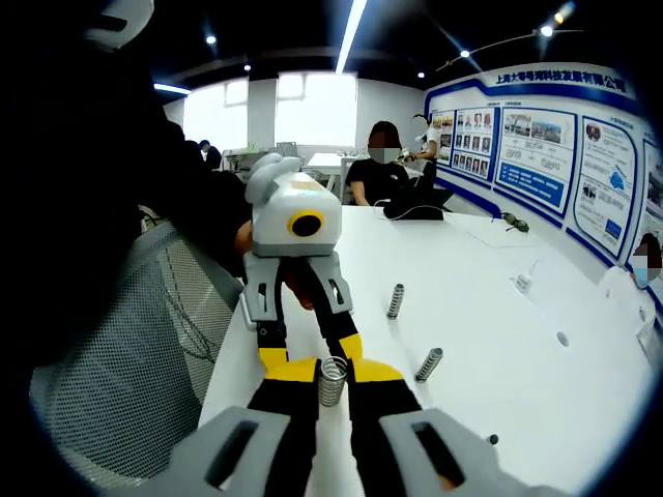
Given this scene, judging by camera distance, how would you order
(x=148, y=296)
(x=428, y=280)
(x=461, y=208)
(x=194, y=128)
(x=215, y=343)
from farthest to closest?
(x=194, y=128), (x=461, y=208), (x=428, y=280), (x=215, y=343), (x=148, y=296)

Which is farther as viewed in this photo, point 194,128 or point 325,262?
point 194,128

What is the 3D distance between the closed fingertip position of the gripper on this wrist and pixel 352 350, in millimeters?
60

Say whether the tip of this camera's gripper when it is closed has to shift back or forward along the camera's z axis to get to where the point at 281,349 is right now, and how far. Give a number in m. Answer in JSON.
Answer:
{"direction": "forward", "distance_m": 0.034}

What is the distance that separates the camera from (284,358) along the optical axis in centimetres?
15.6

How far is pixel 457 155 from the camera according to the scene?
2917 millimetres

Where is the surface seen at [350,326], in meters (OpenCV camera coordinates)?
(0.014, 0.064, 0.191)

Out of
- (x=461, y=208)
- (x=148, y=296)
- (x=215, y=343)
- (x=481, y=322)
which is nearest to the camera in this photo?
(x=148, y=296)

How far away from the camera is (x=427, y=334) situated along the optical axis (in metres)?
0.279

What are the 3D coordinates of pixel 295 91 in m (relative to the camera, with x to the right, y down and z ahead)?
(-0.808, -3.369, 3.498)

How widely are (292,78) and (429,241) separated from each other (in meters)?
4.700

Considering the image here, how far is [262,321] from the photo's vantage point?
0.537 ft

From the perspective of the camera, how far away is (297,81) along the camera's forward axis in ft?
11.084

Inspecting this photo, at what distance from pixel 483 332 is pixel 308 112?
4.705 m

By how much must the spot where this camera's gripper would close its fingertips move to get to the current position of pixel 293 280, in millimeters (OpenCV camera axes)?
(-48, -36, 105)

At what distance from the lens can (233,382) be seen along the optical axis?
200 mm

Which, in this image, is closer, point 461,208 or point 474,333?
point 474,333

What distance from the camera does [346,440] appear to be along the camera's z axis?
0.155m

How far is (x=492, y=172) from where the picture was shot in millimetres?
2169

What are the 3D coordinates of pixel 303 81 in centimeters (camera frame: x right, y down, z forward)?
(-66.0, -358.3, 339.0)

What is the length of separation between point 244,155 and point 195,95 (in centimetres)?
226.7

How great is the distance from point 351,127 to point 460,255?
4.401 m

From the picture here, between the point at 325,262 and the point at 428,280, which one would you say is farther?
the point at 428,280

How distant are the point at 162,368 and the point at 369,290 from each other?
0.333m

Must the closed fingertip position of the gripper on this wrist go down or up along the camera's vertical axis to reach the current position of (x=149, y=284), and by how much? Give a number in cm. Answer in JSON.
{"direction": "up", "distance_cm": 2.6}

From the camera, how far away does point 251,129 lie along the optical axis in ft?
12.568

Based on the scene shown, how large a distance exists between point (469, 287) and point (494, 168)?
9.101 feet
